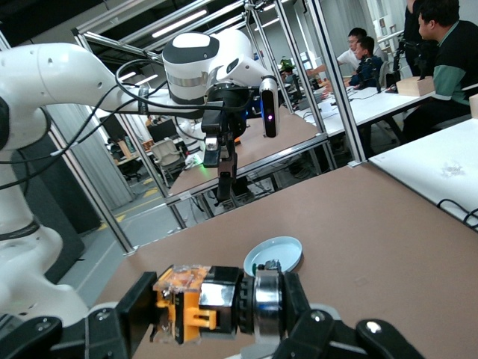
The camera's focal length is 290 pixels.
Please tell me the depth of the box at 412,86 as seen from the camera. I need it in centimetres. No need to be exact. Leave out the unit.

179

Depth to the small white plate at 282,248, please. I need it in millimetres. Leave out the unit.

905

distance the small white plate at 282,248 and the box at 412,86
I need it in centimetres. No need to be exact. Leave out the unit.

152

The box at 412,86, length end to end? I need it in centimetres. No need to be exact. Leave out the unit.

23

